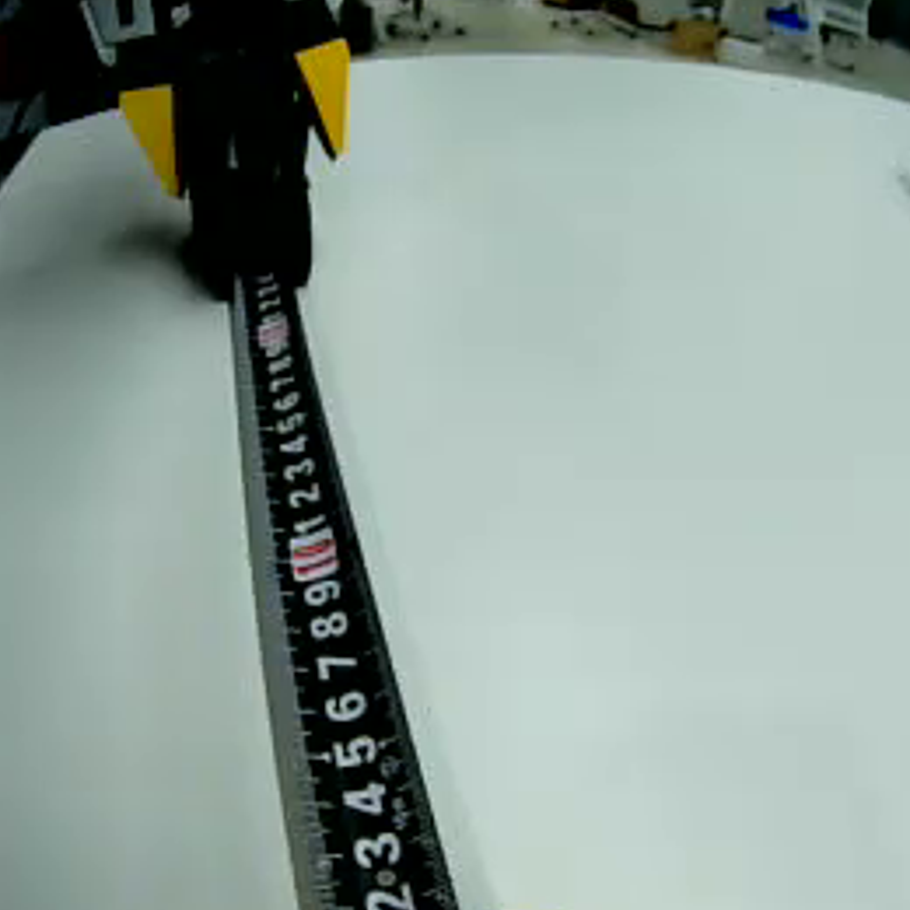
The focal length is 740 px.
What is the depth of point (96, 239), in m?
0.312
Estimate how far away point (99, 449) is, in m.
0.212
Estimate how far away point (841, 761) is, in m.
0.143
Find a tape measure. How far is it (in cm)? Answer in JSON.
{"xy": [355, 799], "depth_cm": 13.5}
